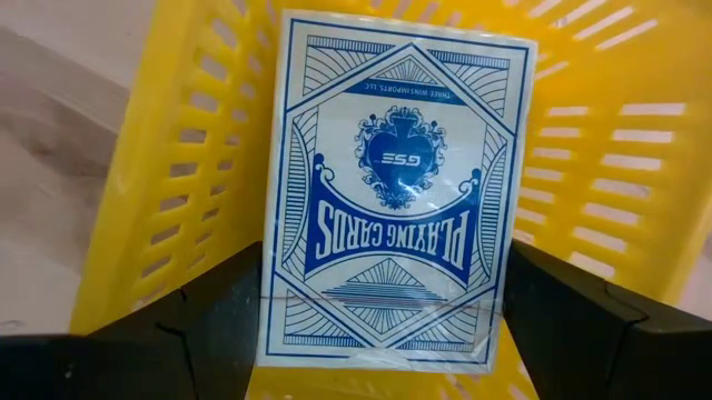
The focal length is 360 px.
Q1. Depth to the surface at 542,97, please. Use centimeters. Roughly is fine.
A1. 12cm

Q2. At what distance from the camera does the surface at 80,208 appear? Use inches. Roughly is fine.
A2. 4in

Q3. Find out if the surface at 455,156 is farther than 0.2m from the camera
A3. No

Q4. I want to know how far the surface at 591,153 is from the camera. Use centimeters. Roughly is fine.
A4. 10cm

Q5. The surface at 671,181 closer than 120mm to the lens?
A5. Yes

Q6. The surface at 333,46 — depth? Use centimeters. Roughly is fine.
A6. 8cm

